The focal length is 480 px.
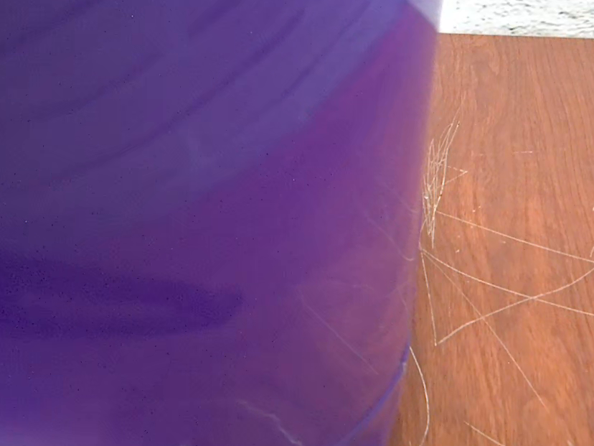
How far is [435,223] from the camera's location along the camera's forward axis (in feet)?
0.784

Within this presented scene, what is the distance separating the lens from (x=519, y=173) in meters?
0.260

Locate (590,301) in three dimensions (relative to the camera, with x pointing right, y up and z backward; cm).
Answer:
(12.8, -3.2, -20.1)

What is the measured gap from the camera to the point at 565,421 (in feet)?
0.543

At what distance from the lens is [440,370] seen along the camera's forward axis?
18.3cm

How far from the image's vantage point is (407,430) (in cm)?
16.8

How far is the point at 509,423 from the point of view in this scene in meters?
0.166

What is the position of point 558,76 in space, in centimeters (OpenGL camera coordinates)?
(17.2, 8.7, -32.1)

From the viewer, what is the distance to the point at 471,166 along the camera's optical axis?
0.268 meters

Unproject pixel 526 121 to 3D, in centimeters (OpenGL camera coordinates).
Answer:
(13.8, 5.5, -29.2)

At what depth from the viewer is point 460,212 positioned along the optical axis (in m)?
0.243

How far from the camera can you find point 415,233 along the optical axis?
209mm
